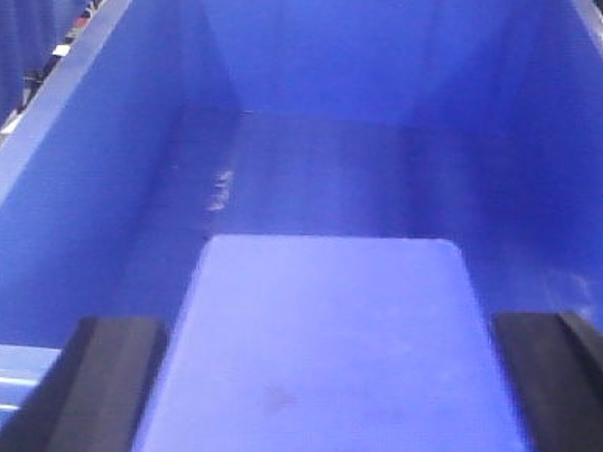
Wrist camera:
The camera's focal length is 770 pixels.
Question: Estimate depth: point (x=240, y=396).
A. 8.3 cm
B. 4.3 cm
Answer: A.

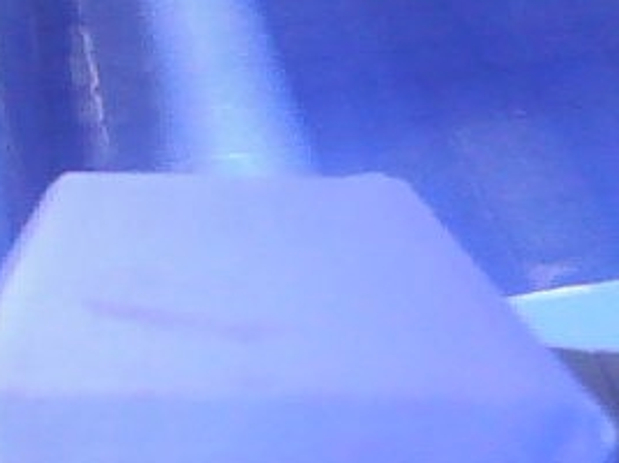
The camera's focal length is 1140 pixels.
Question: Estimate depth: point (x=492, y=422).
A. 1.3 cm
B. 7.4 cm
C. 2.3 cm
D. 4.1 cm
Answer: B.

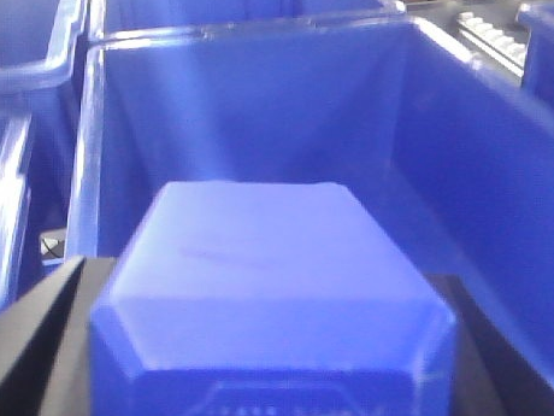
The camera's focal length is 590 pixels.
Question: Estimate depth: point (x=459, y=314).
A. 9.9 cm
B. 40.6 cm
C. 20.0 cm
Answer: A.

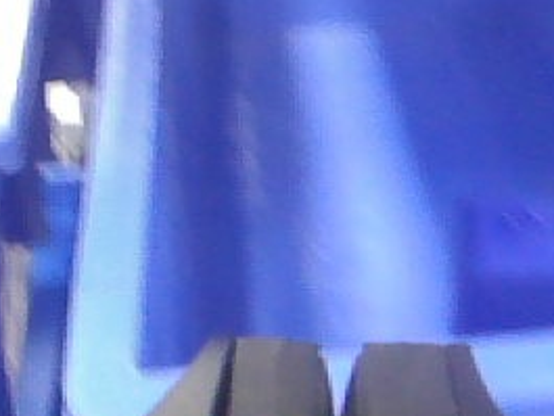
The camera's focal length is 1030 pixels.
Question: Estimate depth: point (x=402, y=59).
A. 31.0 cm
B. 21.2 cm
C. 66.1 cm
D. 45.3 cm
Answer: C.

